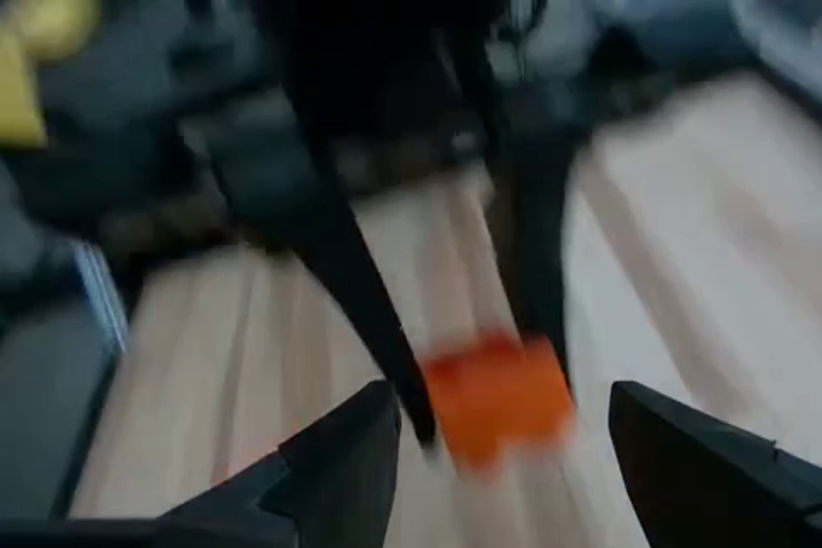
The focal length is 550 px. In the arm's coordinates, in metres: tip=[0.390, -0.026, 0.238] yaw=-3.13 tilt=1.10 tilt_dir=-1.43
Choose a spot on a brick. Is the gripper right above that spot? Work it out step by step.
Brick: pixel (494, 395)
Where the gripper would land: below the image
Error right in the image ≈ -0.008 m
Error up in the image ≈ 0.016 m
Image right, in the arm's axes = (cos(yaw), sin(yaw)) = (cos(-3.13), sin(-3.13)) = (-1.000, -0.012)
Image up, in the arm's axes = (-sin(yaw), cos(yaw)) = (0.012, -1.000)
Move = error right × image right + error up × image up = -0.008 × (-1.000, -0.012) + 0.016 × (0.012, -1.000) = (0.008, -0.016) m
New position = tip + move = (0.390, -0.026) + (0.008, -0.016) = (0.398, -0.042) m
Distance to move = √(0.008² + (-0.016)²) = 0.018 m
Lined up (within 0.02 m)? 0.018 < 0.02, so yes
